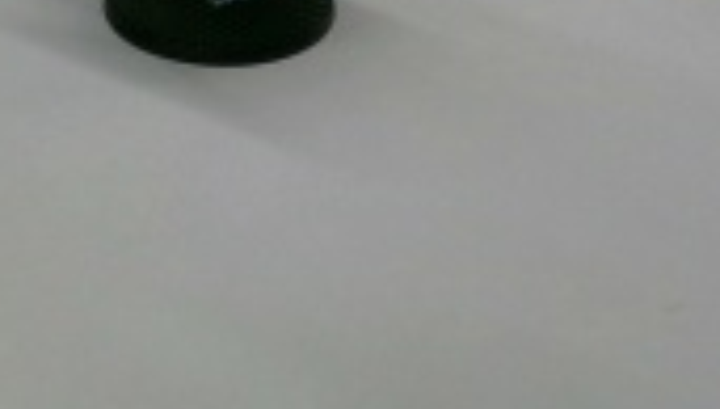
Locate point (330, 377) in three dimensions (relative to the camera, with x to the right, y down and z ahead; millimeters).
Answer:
(-7, 38, 204)

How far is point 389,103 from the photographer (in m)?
0.292

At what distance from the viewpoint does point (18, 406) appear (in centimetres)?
18.7

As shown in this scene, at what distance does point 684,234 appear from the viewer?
0.257 metres

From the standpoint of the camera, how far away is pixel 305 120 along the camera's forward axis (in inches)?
10.98

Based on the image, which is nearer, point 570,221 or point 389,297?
point 389,297

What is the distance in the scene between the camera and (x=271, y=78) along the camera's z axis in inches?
11.68

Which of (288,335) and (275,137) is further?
(275,137)

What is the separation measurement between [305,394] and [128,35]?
15.7 centimetres

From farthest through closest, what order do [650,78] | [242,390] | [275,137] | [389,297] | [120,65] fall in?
[650,78] > [120,65] > [275,137] > [389,297] > [242,390]

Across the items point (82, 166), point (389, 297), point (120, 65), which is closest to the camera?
point (389, 297)

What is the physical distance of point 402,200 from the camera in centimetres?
25.5

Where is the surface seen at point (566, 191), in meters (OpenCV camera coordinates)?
(0.057, -0.004, 0.266)

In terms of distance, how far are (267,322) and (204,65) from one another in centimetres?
11.5

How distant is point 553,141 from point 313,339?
0.369 ft

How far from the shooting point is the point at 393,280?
231 millimetres

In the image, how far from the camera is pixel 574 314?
229 mm

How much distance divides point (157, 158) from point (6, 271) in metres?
0.058

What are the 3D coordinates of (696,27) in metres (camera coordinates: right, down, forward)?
(0.125, -0.067, 0.354)

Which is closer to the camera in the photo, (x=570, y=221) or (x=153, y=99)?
(x=570, y=221)

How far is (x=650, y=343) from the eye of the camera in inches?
8.82

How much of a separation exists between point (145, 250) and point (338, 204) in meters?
0.054

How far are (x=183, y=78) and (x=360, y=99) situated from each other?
57 mm
